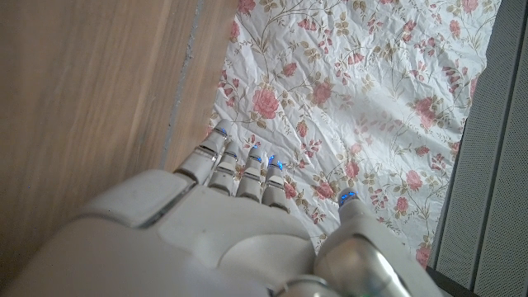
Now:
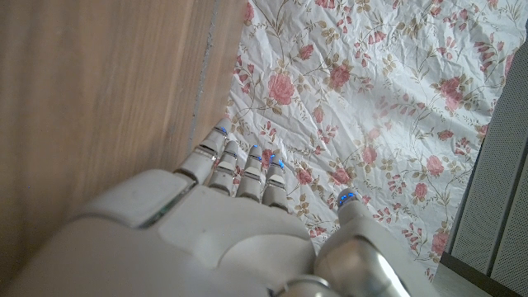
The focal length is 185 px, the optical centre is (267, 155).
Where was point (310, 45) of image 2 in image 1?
[294, 63]
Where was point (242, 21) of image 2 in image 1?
[228, 38]
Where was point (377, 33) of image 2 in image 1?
[356, 55]
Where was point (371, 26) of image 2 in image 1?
[350, 48]
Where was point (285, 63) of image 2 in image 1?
[269, 79]
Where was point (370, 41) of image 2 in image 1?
[350, 62]
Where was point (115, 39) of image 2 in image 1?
[67, 38]
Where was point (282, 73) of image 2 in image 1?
[267, 89]
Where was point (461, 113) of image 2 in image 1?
[435, 130]
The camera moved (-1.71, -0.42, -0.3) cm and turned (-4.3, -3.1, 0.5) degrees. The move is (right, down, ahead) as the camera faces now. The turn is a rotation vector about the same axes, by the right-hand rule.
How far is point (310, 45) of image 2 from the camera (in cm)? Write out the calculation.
Same point in image 1: (294, 63)
Lens distortion: small, but non-square pixels can throw off triangulation
Depth ~ 52.3 cm
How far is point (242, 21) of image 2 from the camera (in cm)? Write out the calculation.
Same point in image 1: (228, 38)
Lens distortion: small, but non-square pixels can throw off triangulation
Depth ~ 49.0 cm
